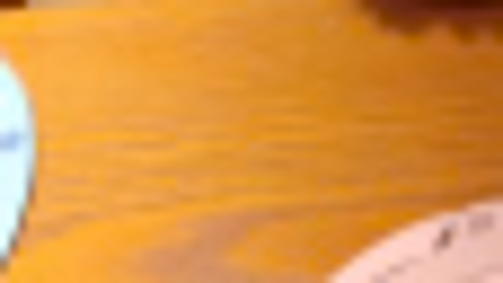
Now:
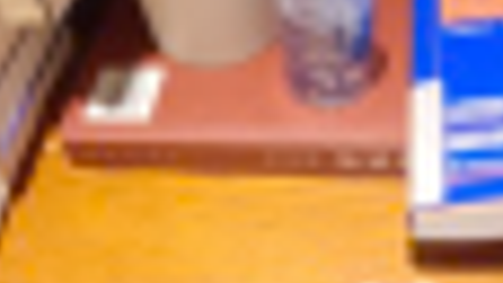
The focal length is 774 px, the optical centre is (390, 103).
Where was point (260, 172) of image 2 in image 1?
out of view
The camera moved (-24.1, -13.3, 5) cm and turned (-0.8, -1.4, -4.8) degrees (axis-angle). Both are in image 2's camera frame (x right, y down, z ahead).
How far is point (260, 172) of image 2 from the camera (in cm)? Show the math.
Same point in image 1: out of view, so can't triangulate
Depth by eye ~ 33.6 cm
